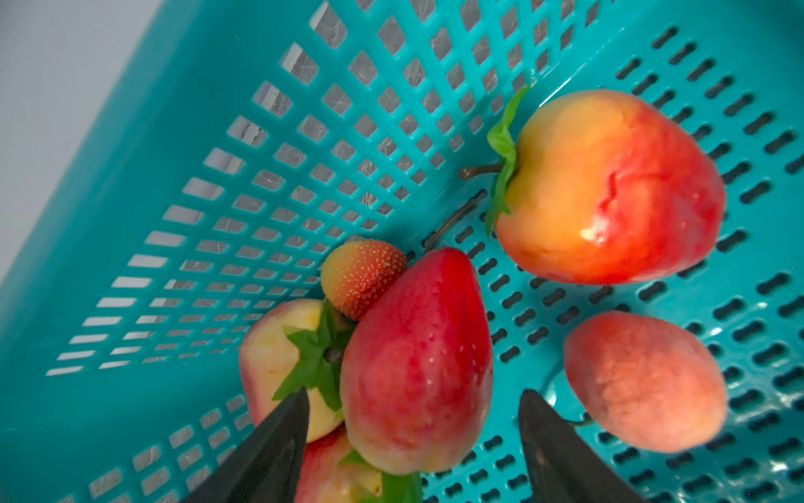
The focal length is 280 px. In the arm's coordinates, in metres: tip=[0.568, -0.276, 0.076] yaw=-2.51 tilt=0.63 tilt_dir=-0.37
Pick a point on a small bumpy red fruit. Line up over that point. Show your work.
Small bumpy red fruit: pixel (364, 266)
Spot straight below the gripper: (404, 411)
Offset right in the image ≈ -0.026 m
Offset up in the image ≈ 0.046 m
Image right, in the arm's axes = (cos(yaw), sin(yaw)) = (cos(-2.51), sin(-2.51)) = (-0.807, -0.590)
Image up, in the arm's axes = (-sin(yaw), cos(yaw)) = (0.590, -0.807)
Move = offset right × image right + offset up × image up = -0.026 × (-0.807, -0.590) + 0.046 × (0.590, -0.807) = (0.048, -0.022) m
Goal = tip + move = (0.568, -0.276) + (0.048, -0.022) = (0.616, -0.298) m
Distance to move = √(0.048² + (-0.022)²) = 0.053 m
Lined up before the move (within 0.02 m)? 0.053 ≥ 0.02, so no
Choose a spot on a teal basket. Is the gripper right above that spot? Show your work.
Teal basket: pixel (291, 124)
Spot straight below the gripper: (404, 411)
Offset right in the image ≈ -0.021 m
Offset up in the image ≈ 0.083 m
Image right, in the arm's axes = (cos(yaw), sin(yaw)) = (cos(-2.51), sin(-2.51)) = (-0.807, -0.590)
Image up, in the arm's axes = (-sin(yaw), cos(yaw)) = (0.590, -0.807)
Move = offset right × image right + offset up × image up = -0.021 × (-0.807, -0.590) + 0.083 × (0.590, -0.807) = (0.066, -0.055) m
Goal = tip + move = (0.568, -0.276) + (0.066, -0.055) = (0.634, -0.331) m
Distance to move = √(0.066² + (-0.055)²) = 0.086 m
Lined up (within 0.02 m)? 0.086 ≥ 0.02, so no
